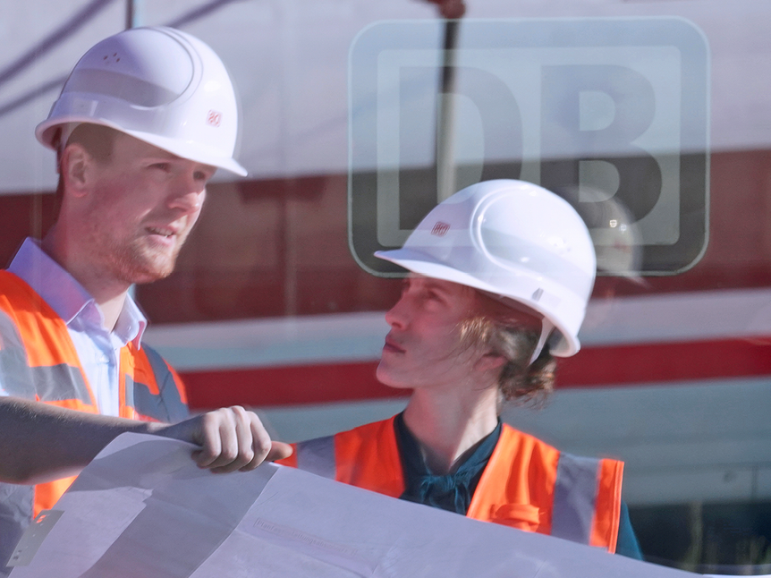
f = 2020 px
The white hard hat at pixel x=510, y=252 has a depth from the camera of 2.57 meters.
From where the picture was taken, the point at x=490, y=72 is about 2.82 meters away.
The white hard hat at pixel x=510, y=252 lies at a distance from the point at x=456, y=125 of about 0.34 meters.
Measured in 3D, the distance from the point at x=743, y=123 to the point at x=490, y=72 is 0.51 meters.
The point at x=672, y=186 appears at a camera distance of 2.81 meters.
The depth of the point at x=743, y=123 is 3.12 meters.
